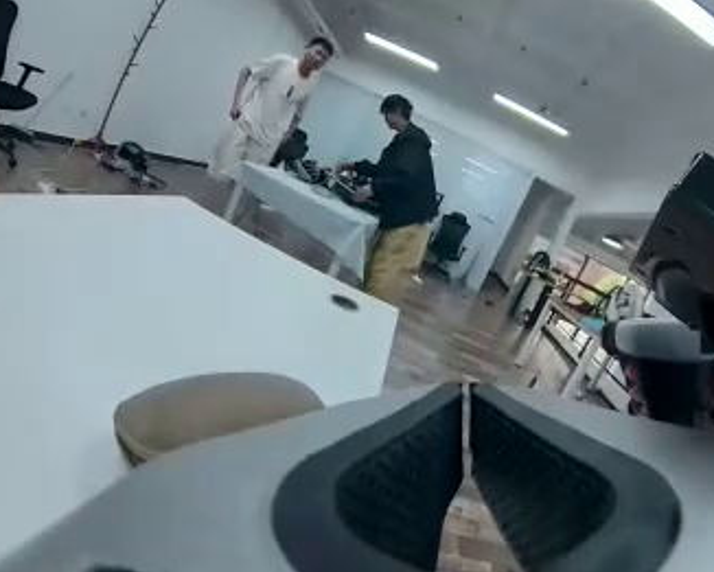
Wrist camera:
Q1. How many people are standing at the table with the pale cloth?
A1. Two people

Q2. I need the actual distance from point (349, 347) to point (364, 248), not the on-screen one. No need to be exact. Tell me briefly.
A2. roughly 4ft

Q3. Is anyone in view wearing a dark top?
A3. Yes, one person is.

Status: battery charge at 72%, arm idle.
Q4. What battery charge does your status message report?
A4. The status message reports a battery charge of 72%.

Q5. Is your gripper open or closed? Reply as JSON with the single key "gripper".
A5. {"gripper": "closed"}

